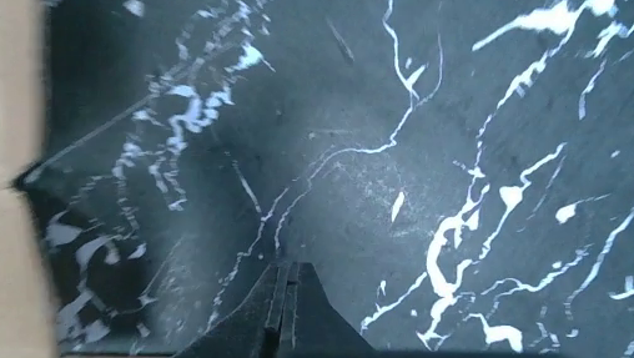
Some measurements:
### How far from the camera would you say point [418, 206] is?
18.1 centimeters

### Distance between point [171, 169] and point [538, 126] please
12.1 centimeters

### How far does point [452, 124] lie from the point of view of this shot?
17.9 centimeters

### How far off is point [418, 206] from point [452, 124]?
2.9 centimeters

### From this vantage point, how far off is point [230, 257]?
17.7 centimeters

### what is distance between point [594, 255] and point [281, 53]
12.9 centimeters

